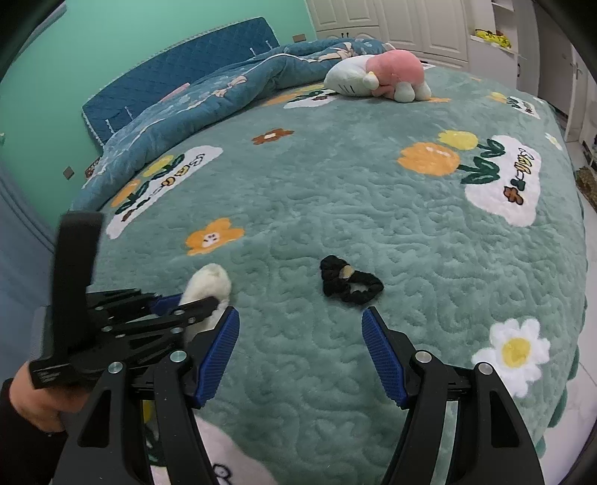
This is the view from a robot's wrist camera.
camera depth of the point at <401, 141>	11 inches.
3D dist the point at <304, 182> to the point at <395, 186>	4 inches.
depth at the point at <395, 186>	9 inches.
